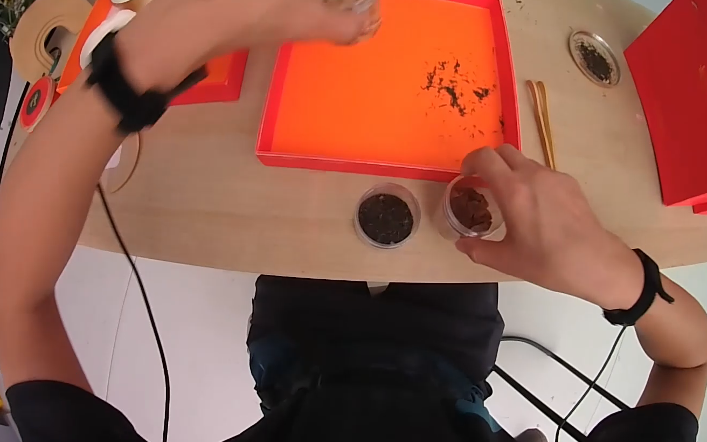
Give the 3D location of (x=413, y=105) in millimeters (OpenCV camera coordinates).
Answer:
(72, -139, 380)

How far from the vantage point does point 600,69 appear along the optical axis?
39.8 cm

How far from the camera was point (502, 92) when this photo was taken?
0.38 metres

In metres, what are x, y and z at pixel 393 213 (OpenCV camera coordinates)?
(0.043, -0.008, 0.353)

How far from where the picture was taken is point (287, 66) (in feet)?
1.25

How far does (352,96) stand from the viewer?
38.1 centimetres

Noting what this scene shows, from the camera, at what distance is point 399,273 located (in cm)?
36.4

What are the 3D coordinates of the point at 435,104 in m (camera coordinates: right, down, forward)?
(0.100, -0.143, 0.381)

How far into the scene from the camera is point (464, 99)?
1.257 ft

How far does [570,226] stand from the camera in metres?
0.21

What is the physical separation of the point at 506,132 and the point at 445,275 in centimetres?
19.2

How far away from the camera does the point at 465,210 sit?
1.095 feet

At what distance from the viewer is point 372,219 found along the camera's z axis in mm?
356

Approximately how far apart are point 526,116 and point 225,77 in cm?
39.2
